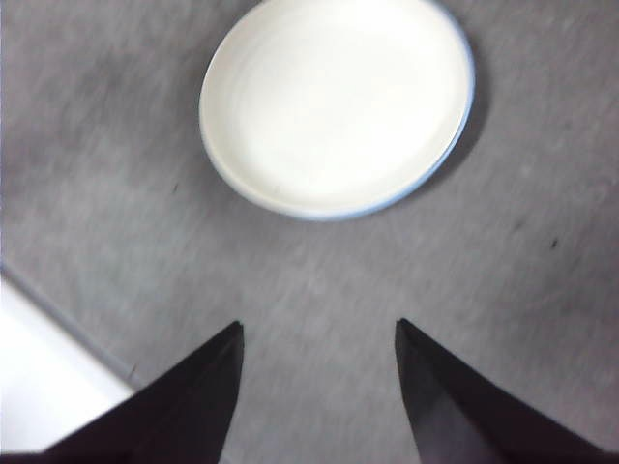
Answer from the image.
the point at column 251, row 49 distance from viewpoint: 37.7cm
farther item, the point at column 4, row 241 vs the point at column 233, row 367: the point at column 4, row 241
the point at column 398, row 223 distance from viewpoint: 32.0cm
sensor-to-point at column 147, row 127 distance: 41.3cm
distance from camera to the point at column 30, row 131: 45.7cm
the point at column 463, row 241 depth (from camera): 30.3cm
